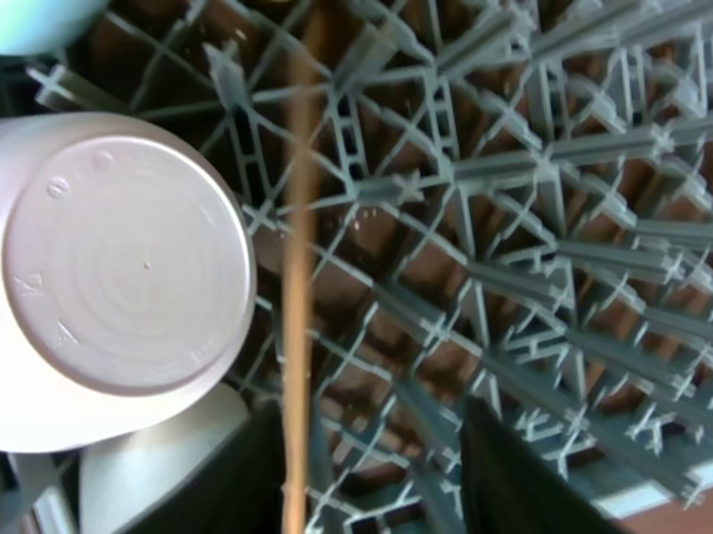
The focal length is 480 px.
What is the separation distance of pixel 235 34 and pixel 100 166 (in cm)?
11.9

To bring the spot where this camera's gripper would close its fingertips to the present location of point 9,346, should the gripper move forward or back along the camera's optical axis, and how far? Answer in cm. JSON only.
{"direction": "forward", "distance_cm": 2.6}

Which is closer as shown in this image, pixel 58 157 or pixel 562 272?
pixel 58 157

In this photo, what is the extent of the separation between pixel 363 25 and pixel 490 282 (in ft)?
0.475

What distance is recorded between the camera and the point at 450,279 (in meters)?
0.268

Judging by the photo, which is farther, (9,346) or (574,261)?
(574,261)

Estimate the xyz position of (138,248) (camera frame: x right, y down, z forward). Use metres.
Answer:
(-0.067, -0.006, 0.149)

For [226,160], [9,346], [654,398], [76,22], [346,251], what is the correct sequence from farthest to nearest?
[654,398] → [346,251] → [226,160] → [76,22] → [9,346]

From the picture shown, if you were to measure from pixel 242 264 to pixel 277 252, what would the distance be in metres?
0.066

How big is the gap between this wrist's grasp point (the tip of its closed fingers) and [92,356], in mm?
84

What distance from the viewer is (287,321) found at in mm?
241

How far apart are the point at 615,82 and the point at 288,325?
0.721 ft

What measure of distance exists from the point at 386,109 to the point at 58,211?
0.159m

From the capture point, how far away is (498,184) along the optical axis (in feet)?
0.842

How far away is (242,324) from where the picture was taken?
177 millimetres

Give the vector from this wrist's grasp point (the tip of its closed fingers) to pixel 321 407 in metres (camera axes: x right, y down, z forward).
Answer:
(-0.020, 0.042, 0.169)

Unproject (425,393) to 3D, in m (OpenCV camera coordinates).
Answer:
(0.034, 0.062, 0.237)

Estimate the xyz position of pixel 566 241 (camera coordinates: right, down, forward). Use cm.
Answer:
(11.6, -1.4, 26.4)

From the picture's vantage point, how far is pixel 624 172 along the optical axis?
0.274 meters

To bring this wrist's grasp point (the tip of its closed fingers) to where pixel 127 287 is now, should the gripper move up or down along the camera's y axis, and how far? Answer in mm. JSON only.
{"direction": "up", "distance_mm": 28}

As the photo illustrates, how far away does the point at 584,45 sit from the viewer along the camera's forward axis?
0.825 feet

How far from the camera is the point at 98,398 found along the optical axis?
0.136 meters

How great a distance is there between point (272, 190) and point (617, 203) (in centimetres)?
18.7

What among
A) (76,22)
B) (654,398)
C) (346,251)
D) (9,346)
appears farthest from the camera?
(654,398)

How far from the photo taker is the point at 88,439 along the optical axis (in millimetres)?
156

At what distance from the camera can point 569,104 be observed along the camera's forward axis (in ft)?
0.857

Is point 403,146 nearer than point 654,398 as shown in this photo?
Yes
